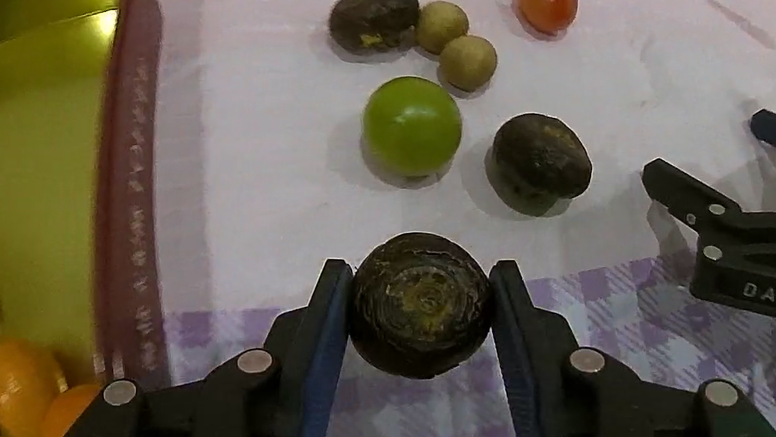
<question>The dark fruit at (420, 314) is staying where it is; to get the green fruit at (412, 127) there, must it go farther from the camera or closer to it?</question>
<answer>Closer</answer>
<question>Up or down in the image: which way must the dark fruit at (420, 314) move to reach the green fruit at (412, 127)?</question>
<answer>Up</answer>
<question>Quick check: is the green fruit at (412, 127) less than 62 mm wide? Yes or no?</question>
<answer>Yes</answer>
